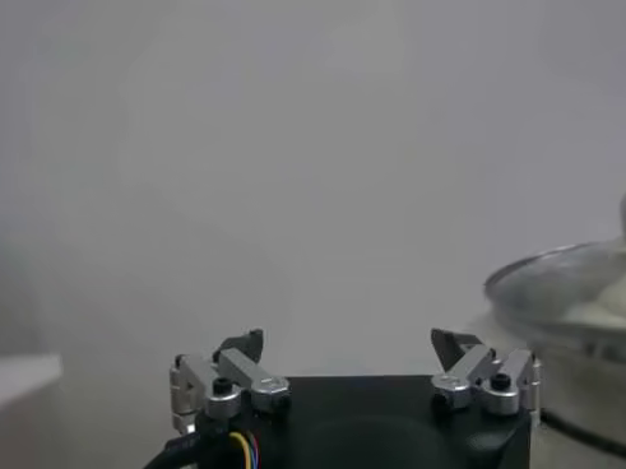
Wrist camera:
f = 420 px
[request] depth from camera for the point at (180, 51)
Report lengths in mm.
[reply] About 642 mm
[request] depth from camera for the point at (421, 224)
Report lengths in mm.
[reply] About 614 mm
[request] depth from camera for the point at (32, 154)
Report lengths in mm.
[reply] About 680 mm
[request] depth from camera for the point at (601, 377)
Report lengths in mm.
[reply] About 217 mm
